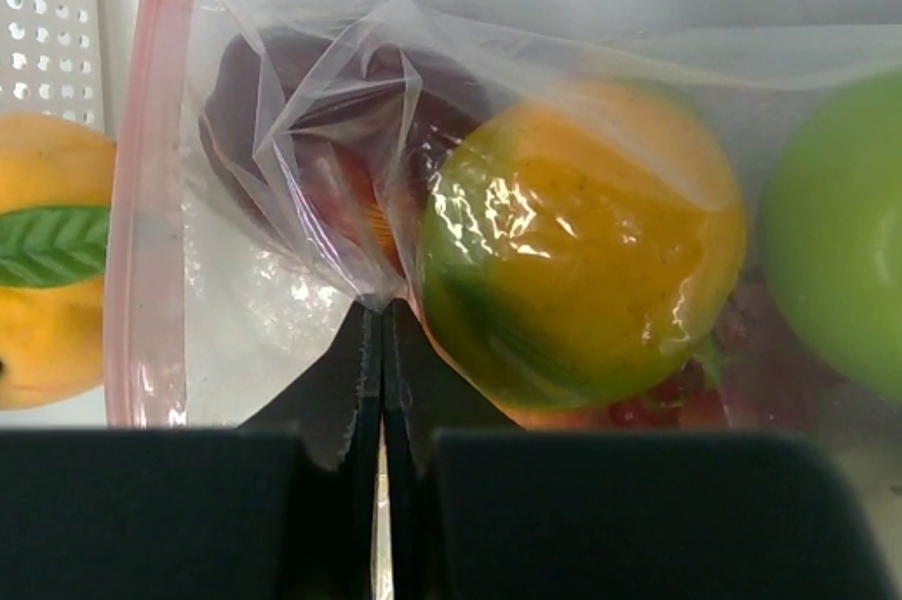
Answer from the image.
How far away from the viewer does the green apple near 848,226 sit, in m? 0.128 m
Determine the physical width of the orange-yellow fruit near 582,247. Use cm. 6.4 cm
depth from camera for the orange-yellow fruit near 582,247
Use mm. 121 mm
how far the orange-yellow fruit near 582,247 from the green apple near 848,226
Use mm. 54 mm
